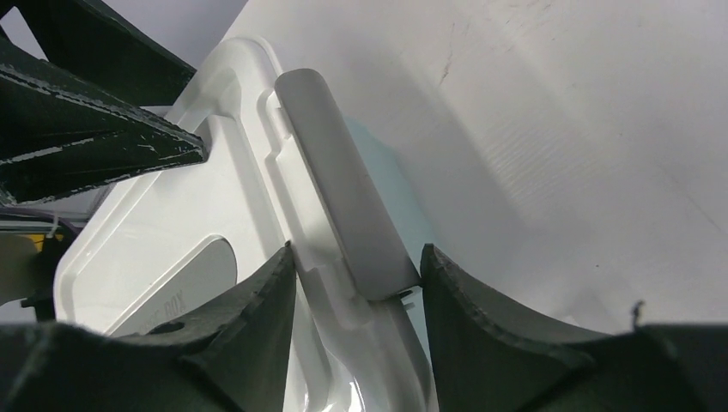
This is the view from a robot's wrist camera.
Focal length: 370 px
[request] How wide is the grey handle strip, for grasping purposes (cm)?
[reply] about 2.0 cm
[request] For this image, determine the depth of the grey handle strip. (in cm)
[reply] about 12.5 cm
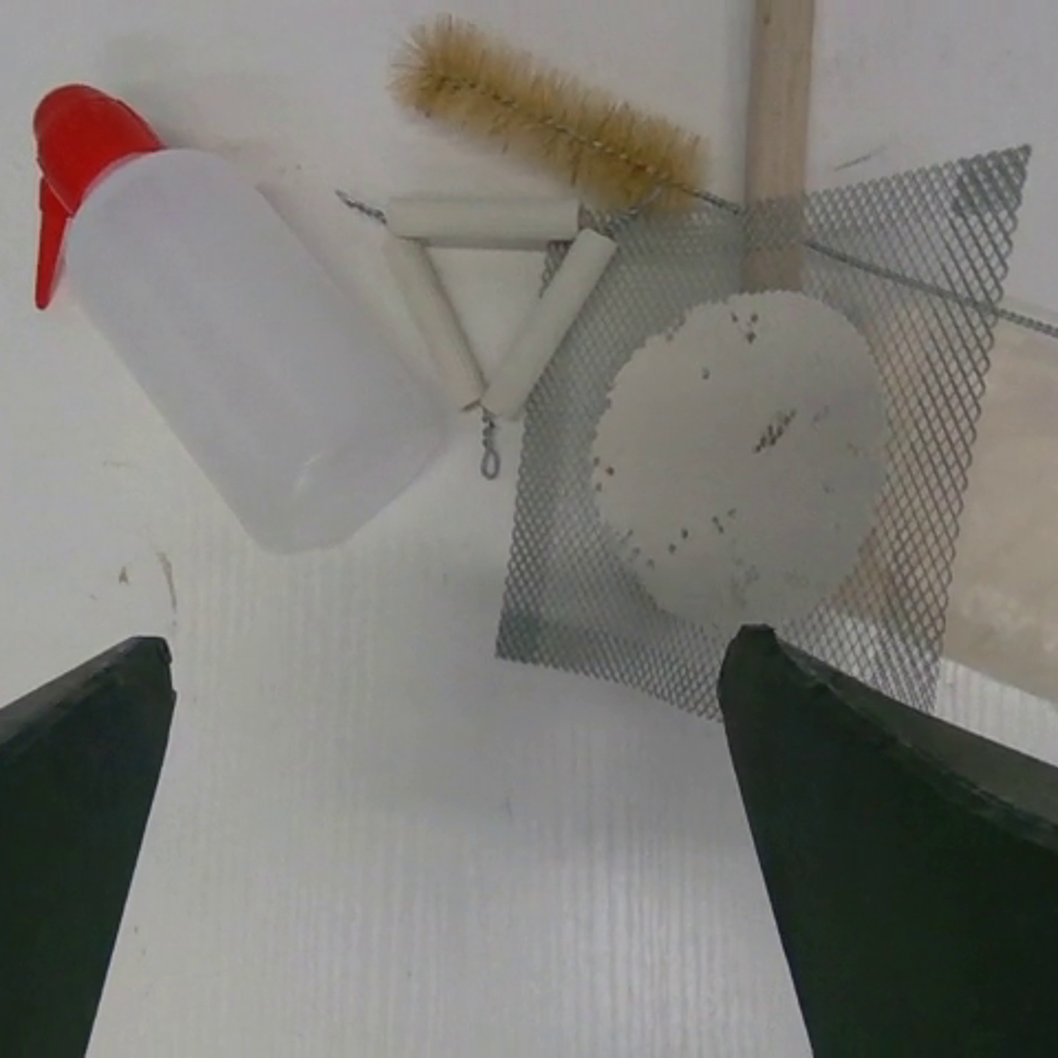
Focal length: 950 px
[request] How wide is the white squeeze bottle, for grasping purposes (cm)?
[reply] about 5.6 cm
[request] For this image, determine the depth of the bristle brush. (in cm)
[reply] about 26.0 cm
